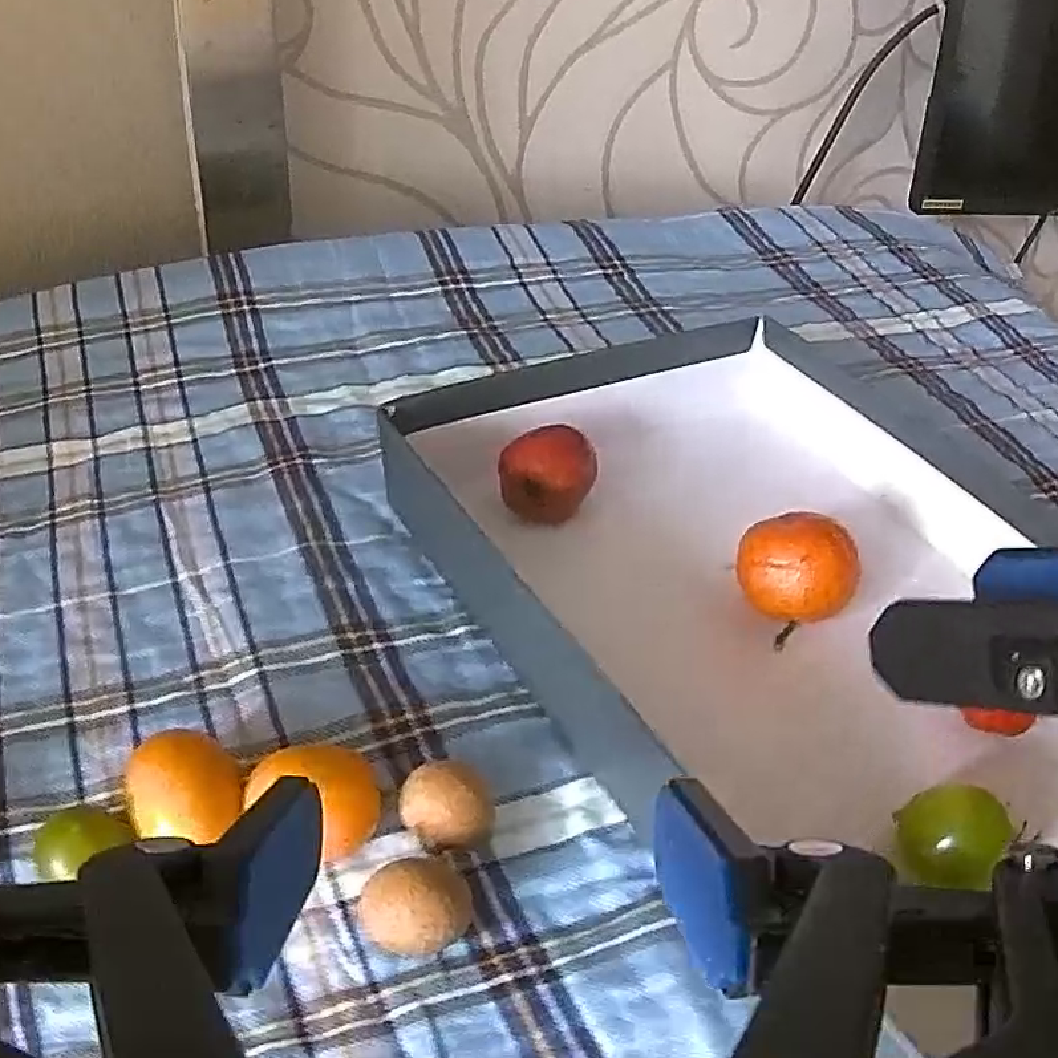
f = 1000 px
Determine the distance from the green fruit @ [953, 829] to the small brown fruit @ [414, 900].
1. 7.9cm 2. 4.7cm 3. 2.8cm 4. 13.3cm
4.
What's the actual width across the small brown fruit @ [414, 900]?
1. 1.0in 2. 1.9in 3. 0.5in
1.
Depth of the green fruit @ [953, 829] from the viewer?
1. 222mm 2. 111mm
1.
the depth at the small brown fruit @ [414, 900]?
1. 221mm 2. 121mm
1.
